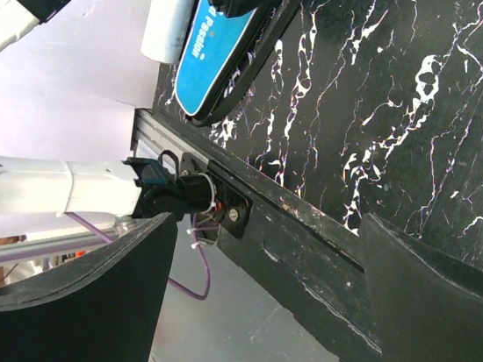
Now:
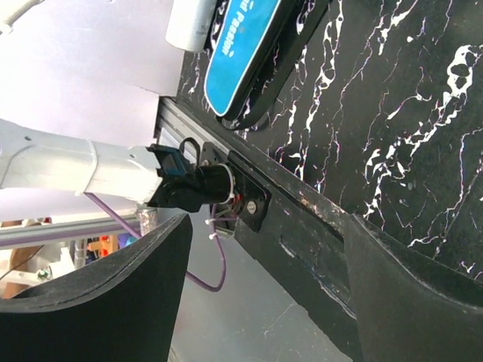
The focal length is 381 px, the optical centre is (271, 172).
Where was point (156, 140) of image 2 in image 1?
[133, 153]
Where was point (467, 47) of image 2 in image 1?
[432, 57]
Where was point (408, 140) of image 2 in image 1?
[383, 144]
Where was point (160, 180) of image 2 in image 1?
[139, 190]
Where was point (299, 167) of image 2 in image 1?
[279, 174]
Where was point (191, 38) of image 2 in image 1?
[166, 49]
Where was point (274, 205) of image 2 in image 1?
[256, 212]
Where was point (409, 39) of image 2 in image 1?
[379, 49]
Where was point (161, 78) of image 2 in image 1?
[136, 91]
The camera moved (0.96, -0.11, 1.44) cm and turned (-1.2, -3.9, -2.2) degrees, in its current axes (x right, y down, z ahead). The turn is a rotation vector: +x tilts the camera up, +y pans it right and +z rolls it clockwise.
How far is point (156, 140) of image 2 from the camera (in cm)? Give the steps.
Match in image 1: (133, 153)
Lens distortion: small
With the camera's turn undone = (133, 153) rotated by (1.2, 3.9, 2.2) degrees = (162, 141)
Parallax in x = 162 - 156 = 6 px, too small to triangulate
Depth ≈ 86.5 cm
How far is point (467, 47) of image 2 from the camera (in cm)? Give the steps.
Match in image 1: (432, 57)
Lens distortion: small
With the camera's turn undone = (432, 57) rotated by (1.2, 3.9, 2.2) degrees = (469, 51)
Parallax in y = 51 - 47 = 4 px, too small to triangulate
Depth ≈ 32.4 cm
